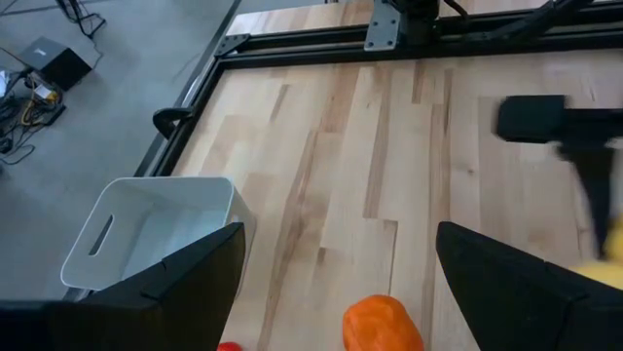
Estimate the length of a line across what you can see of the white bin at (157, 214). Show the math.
Real span: about 21.3 cm
Edge pixels: (77, 239), (250, 213)
Apparent span = sqrt((250 - 77)^2 + (239 - 213)^2) = 175 px
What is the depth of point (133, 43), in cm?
271.5
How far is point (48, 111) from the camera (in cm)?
242.6
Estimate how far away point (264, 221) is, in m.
0.416
